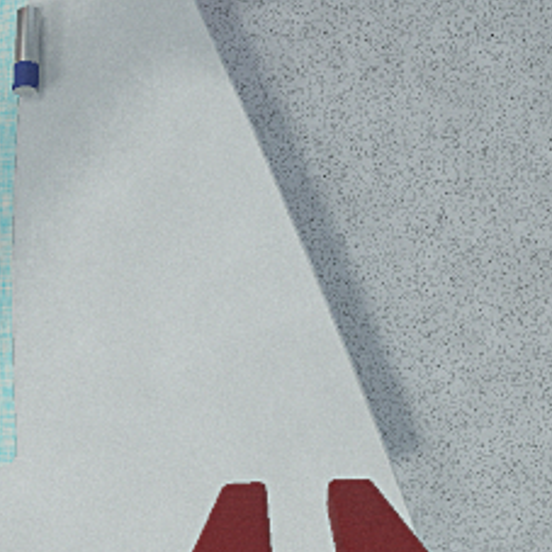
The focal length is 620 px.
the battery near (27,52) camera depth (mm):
390
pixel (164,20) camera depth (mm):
406
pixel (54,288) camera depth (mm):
391
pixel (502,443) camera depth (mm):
973
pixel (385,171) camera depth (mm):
1024
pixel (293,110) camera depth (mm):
1041
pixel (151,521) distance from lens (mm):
374
